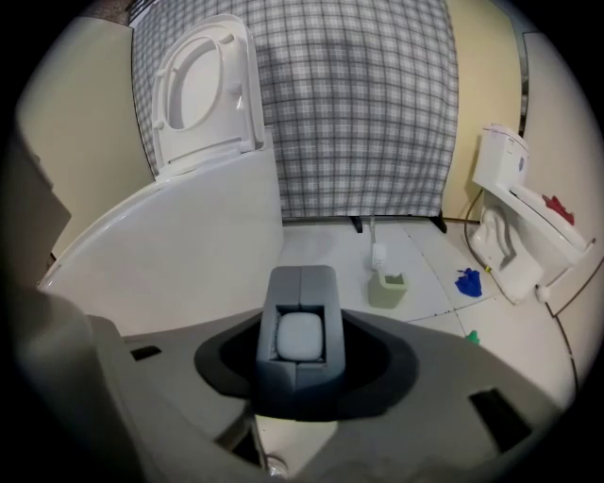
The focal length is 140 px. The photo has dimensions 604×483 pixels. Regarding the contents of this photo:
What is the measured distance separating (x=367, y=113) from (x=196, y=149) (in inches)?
24.91

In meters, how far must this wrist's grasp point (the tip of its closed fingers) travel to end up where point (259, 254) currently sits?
0.312

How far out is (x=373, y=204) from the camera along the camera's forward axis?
0.691m

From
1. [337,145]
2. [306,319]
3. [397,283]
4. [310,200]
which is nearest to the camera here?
[306,319]

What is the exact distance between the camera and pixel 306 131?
20.03 inches

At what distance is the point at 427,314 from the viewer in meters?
0.353

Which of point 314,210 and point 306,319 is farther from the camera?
point 314,210

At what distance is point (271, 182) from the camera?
45.5 cm

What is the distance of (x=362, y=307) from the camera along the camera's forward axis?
421 mm

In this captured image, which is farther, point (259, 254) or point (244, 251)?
point (259, 254)

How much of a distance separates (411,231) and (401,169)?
0.341m

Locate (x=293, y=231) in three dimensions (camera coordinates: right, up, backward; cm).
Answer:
(-5.4, 4.2, -76.0)

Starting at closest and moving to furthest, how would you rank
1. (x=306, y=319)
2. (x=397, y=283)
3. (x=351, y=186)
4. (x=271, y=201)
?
(x=306, y=319), (x=397, y=283), (x=271, y=201), (x=351, y=186)

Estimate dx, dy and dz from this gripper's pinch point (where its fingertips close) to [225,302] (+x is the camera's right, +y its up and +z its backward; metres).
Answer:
(-0.137, -0.064, -0.126)

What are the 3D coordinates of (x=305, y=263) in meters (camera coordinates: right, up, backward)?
(0.010, -0.101, -0.587)

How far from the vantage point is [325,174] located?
2.040 ft

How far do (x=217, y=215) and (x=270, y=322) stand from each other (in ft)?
0.682

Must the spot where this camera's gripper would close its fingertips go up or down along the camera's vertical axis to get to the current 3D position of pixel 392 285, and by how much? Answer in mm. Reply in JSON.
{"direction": "down", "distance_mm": 79}

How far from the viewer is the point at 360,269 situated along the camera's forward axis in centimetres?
53.5

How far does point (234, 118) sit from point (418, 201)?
0.889m

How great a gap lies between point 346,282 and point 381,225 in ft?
1.422

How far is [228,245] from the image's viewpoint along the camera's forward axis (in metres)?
0.248

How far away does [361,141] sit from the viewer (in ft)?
1.684

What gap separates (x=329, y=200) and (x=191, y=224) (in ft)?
2.099

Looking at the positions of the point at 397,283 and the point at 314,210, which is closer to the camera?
the point at 397,283

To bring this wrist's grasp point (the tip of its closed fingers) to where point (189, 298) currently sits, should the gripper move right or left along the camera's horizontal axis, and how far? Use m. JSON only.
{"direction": "left", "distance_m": 0.146}

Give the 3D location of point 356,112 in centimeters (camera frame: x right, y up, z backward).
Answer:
(21.4, 50.9, -44.0)
